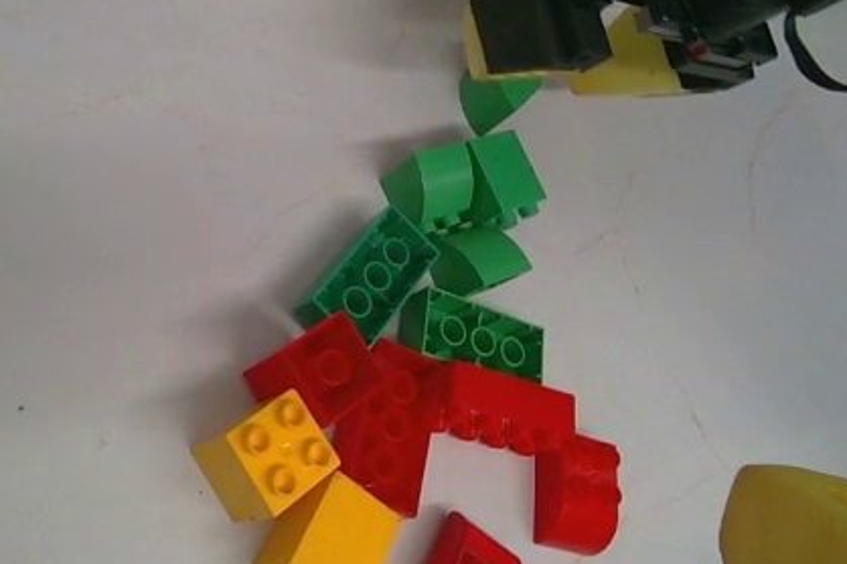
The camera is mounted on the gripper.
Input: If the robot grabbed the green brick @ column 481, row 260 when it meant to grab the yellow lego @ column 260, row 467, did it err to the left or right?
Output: Right
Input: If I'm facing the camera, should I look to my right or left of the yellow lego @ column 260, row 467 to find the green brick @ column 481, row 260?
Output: Left
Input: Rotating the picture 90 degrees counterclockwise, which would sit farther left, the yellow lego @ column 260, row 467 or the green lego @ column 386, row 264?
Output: The green lego
